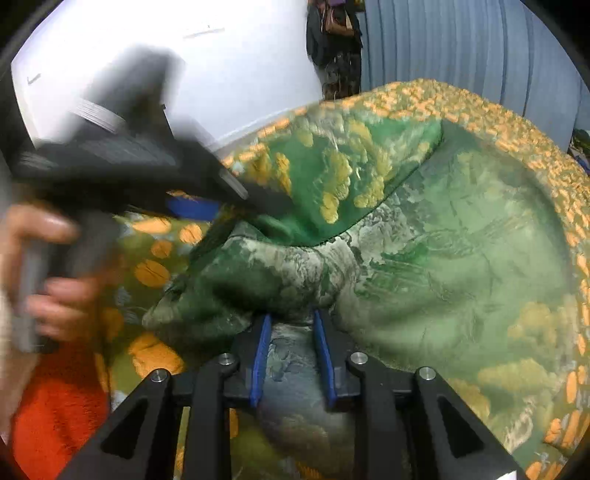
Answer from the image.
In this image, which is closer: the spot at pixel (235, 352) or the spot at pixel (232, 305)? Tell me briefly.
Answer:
The spot at pixel (235, 352) is nearer the lens.
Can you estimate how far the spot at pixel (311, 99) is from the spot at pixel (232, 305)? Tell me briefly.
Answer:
I'd say 232.2 cm.
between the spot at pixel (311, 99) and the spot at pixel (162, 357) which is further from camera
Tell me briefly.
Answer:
The spot at pixel (311, 99), by depth.
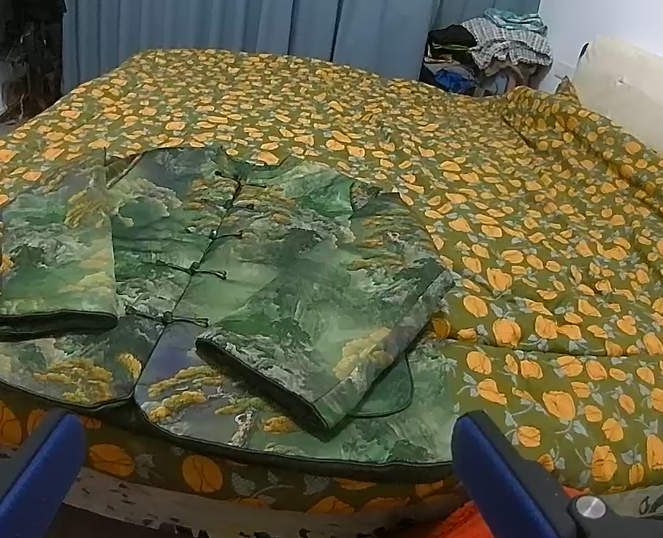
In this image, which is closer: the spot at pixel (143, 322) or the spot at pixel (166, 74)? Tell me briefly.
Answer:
The spot at pixel (143, 322) is nearer the lens.
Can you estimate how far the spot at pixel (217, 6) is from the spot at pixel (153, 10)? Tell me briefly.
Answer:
I'd say 39.4 cm.
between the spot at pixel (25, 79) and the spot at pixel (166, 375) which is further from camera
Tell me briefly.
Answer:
The spot at pixel (25, 79), by depth.
